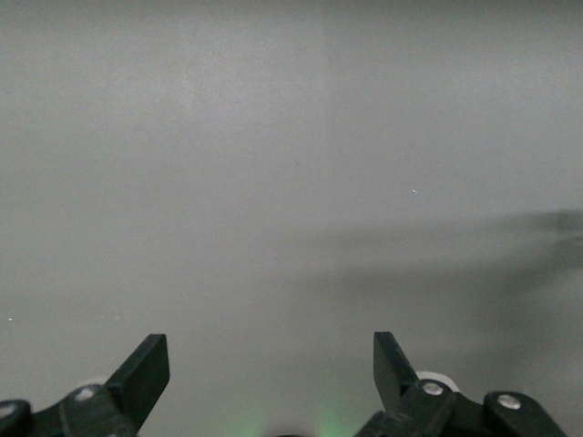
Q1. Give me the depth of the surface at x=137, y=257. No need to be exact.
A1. Approx. 59 cm

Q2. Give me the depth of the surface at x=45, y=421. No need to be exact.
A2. Approx. 10 cm

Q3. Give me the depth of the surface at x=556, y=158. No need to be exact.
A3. Approx. 56 cm

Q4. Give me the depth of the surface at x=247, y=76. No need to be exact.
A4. Approx. 53 cm

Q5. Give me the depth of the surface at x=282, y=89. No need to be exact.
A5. Approx. 54 cm

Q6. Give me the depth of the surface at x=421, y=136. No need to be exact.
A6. Approx. 55 cm

